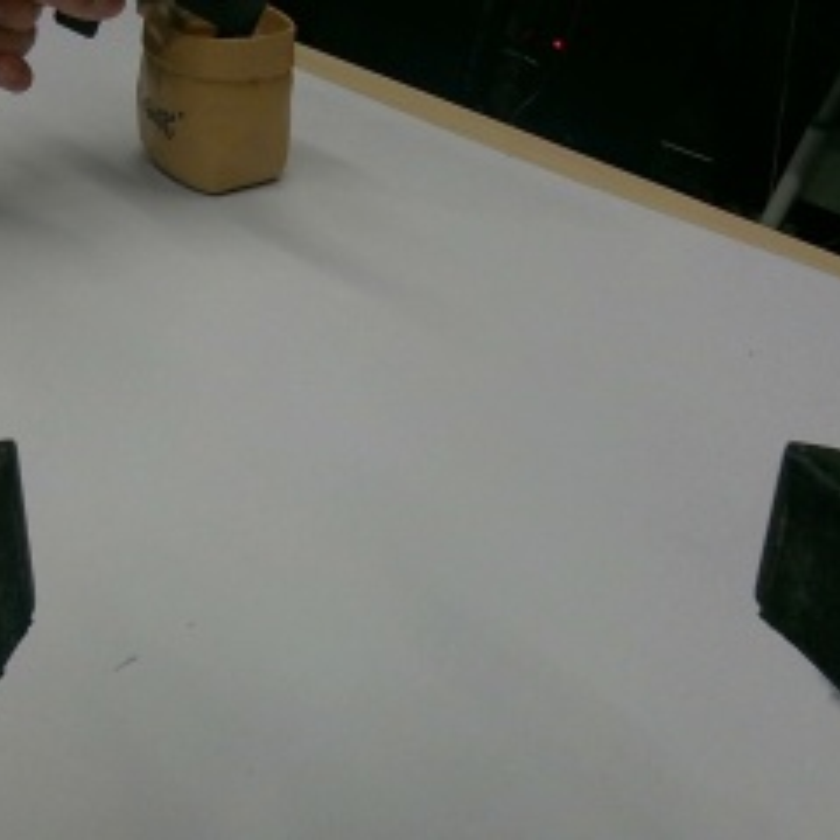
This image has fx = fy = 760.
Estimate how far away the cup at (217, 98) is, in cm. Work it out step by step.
Real span ≈ 7.4 cm
Opposite edges: (138, 98), (288, 98)
Apparent span = 288 - 138 = 150 px
Distance = focal length · real span / apparent span = 760 · 7.4 / 150 = 37.5 cm
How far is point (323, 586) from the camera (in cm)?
21.4
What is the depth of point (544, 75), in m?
1.917
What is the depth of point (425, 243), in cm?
37.2
